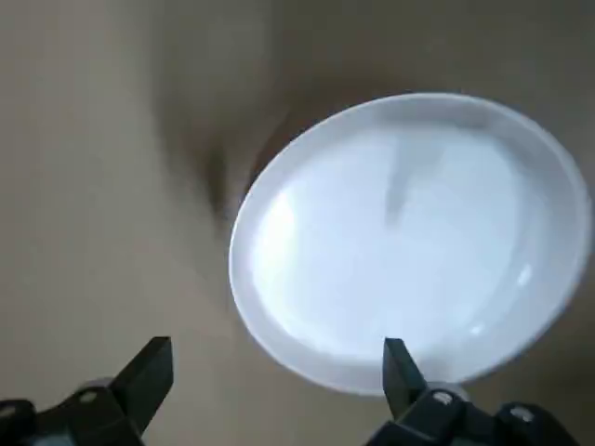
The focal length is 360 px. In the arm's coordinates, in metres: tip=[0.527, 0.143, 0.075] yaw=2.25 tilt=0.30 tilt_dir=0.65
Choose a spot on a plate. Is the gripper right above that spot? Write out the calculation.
Plate: pixel (422, 218)
Going straight down, the gripper lands at: (288, 258)
Gap right in the image ≈ 0.081 m
Gap up in the image ≈ 0.026 m
Image right, in the arm's axes = (cos(yaw), sin(yaw)) = (cos(2.25), sin(2.25)) = (-0.628, 0.778)
Image up, in the arm's axes = (-sin(yaw), cos(yaw)) = (-0.778, -0.628)
Move = gap right × image right + gap up × image up = 0.081 × (-0.628, 0.778) + 0.026 × (-0.778, -0.628) = (-0.071, 0.047) m
Target = tip + move = (0.527, 0.143) + (-0.071, 0.047) = (0.456, 0.190) m
Distance to move = √((-0.071)² + 0.047²) = 0.085 m
Lined up (within 0.02 m)? 0.085 ≥ 0.02, so no
